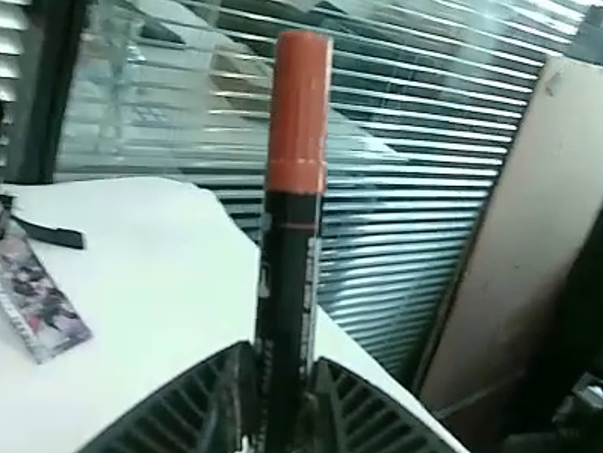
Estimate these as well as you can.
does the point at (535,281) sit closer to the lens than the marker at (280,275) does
no

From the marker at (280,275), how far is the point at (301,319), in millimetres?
10 mm

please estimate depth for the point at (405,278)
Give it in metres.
1.125 m

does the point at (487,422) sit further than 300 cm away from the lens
no

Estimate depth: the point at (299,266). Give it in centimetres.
12.8 cm

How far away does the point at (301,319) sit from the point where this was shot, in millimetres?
130 mm

